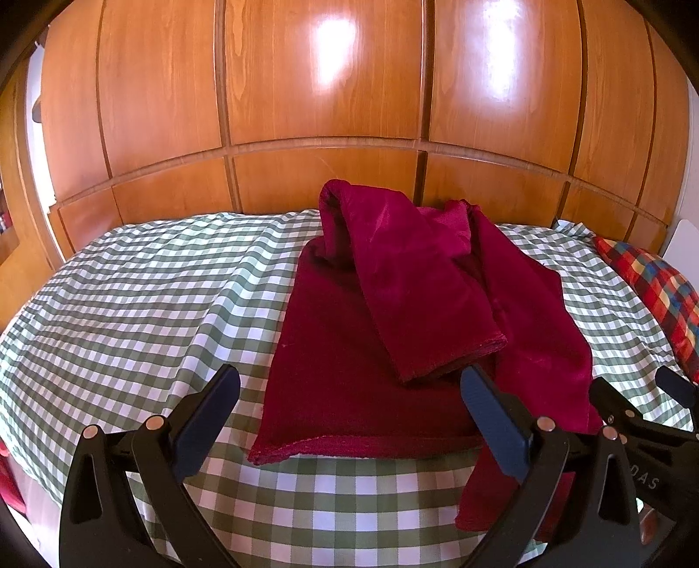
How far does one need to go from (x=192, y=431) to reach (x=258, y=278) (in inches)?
11.38

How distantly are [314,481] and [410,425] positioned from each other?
77 mm

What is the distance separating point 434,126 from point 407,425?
0.49 metres

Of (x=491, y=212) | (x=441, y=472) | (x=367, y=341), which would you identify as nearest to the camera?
(x=441, y=472)

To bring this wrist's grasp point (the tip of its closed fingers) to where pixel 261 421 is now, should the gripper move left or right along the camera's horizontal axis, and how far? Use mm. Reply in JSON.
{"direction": "left", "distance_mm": 64}

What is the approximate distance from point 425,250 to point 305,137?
350 millimetres

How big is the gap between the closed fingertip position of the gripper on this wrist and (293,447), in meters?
0.07

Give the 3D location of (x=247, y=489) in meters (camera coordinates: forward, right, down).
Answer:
(0.139, -0.070, 0.134)

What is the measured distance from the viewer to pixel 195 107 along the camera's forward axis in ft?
1.28

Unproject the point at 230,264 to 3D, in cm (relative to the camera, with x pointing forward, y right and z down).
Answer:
(37.2, -17.8, -4.4)

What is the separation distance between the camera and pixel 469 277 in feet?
0.93

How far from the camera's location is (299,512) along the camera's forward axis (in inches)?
5.10

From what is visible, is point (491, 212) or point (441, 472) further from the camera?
point (491, 212)

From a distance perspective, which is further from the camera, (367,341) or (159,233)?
(159,233)

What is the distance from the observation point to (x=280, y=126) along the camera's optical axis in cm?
43.4

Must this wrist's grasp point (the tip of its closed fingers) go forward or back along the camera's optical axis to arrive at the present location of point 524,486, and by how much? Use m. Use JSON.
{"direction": "back", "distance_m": 0.089}

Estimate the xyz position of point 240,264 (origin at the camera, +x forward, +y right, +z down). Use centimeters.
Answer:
(34.6, -14.9, -4.0)

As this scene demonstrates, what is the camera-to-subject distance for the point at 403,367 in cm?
19.9

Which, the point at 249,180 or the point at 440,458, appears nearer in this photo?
the point at 440,458

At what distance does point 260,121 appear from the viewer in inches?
16.75

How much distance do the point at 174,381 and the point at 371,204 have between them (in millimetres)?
271

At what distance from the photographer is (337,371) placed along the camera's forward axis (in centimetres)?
21.3

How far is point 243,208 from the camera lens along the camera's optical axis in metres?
0.55

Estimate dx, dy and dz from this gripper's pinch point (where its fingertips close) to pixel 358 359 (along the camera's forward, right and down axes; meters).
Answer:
(0.092, 0.007, 0.020)

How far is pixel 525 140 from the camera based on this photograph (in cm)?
40.3

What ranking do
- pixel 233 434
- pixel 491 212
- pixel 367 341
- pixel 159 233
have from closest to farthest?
pixel 233 434, pixel 367 341, pixel 159 233, pixel 491 212

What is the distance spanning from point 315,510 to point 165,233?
54.6cm
